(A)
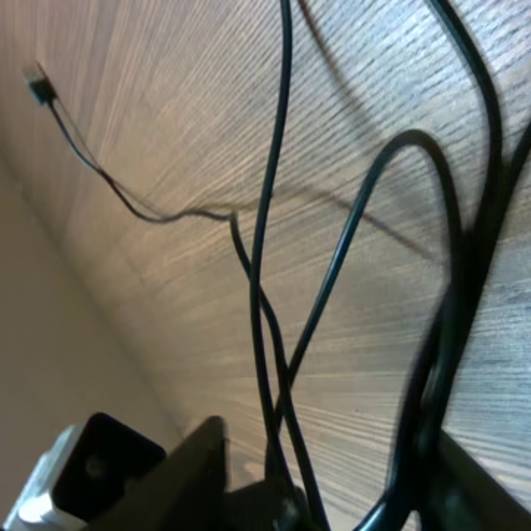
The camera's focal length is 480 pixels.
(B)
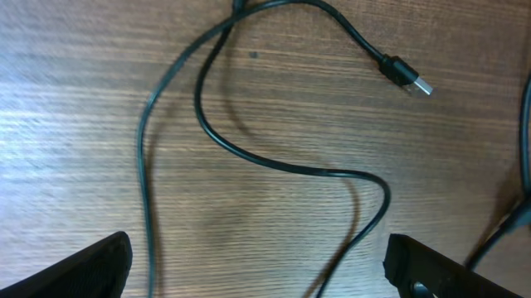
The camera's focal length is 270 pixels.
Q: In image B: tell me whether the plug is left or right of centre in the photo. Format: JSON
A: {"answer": "right"}
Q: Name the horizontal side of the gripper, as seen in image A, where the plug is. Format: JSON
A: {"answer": "left"}
